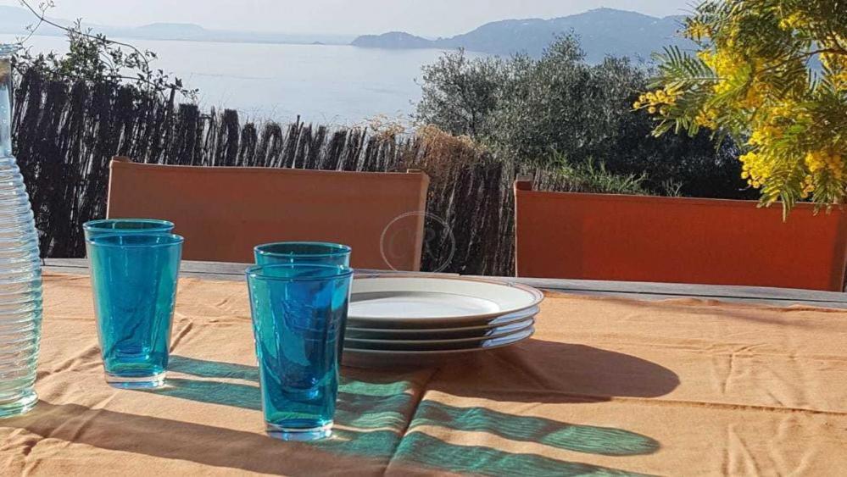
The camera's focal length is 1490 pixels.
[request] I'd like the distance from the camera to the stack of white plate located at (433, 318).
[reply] ~1.64 m.
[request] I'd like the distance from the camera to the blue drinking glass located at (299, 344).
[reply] ~1.42 m.
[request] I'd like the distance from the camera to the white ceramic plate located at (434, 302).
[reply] ~1.89 m.
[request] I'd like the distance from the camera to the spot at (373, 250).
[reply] ~2.53 m.
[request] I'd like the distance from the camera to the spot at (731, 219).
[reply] ~2.47 m.
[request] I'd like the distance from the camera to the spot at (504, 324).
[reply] ~1.68 m.
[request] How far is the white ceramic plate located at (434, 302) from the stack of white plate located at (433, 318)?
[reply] ~0.24 m.
